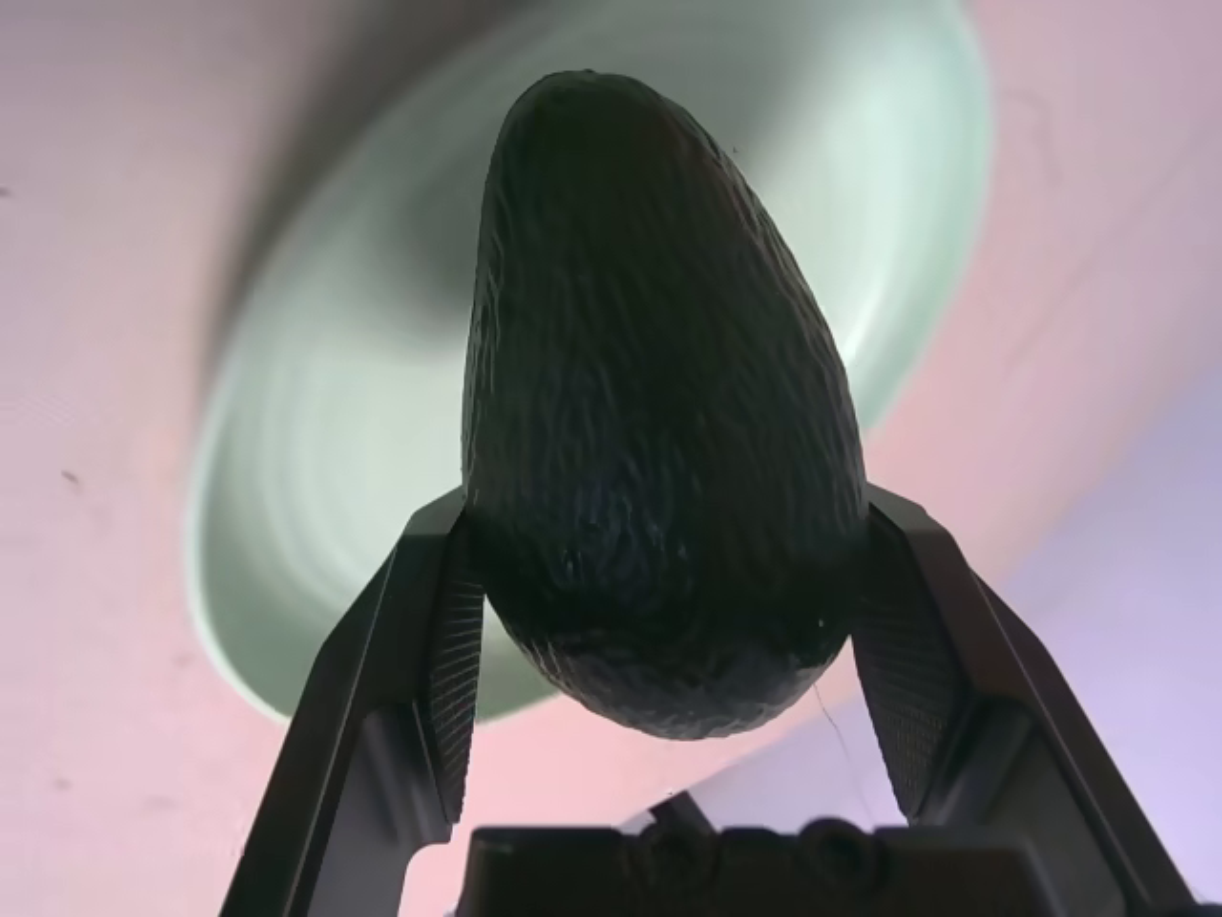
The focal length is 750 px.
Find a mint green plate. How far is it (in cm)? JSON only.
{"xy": [850, 106], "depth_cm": 15.3}
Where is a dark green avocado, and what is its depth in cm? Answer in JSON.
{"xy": [663, 476], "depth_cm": 8.9}
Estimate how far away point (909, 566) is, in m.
0.098
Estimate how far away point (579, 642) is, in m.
0.097
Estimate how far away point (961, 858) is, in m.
0.061
